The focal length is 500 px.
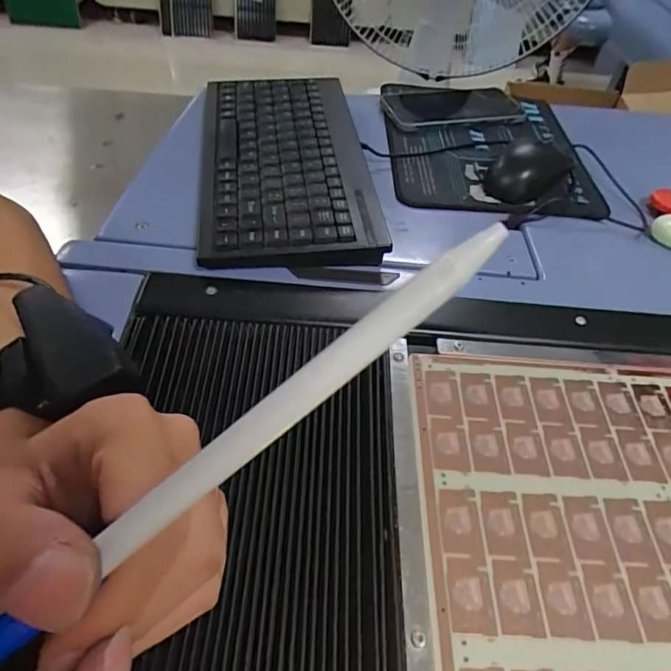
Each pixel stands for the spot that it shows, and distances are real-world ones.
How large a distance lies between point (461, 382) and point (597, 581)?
0.436 ft

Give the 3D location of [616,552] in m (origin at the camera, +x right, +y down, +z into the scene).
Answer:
(0.151, 0.117, 0.269)

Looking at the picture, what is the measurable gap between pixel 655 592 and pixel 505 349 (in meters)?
0.16

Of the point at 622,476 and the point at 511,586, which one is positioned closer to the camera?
the point at 511,586

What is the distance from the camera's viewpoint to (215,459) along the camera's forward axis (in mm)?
117

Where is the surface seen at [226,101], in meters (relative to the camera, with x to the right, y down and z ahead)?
(-0.110, -0.238, 0.506)

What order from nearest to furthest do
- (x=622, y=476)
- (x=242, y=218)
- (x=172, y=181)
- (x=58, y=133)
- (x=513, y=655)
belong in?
(x=513, y=655) < (x=622, y=476) < (x=242, y=218) < (x=172, y=181) < (x=58, y=133)

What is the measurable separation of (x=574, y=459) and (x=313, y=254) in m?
0.22

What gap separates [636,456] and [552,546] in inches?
3.52

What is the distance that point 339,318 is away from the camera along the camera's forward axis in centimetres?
36.3

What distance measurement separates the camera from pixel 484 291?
0.42 m

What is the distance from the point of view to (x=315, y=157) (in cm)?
44.7

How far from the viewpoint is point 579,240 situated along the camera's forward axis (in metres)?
0.47

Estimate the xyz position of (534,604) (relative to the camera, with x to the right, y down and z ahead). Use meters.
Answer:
(0.100, 0.135, 0.250)

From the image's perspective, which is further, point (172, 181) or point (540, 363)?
point (172, 181)

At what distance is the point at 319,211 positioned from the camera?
0.40 meters

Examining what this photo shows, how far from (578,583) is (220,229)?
322 millimetres

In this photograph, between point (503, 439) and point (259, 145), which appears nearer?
point (503, 439)

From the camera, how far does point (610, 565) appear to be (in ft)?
0.87

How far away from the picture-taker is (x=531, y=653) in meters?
0.24

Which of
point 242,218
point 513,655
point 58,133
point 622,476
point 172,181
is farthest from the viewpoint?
point 58,133

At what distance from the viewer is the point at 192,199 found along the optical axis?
41.8 cm

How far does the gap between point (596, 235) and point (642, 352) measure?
0.495ft
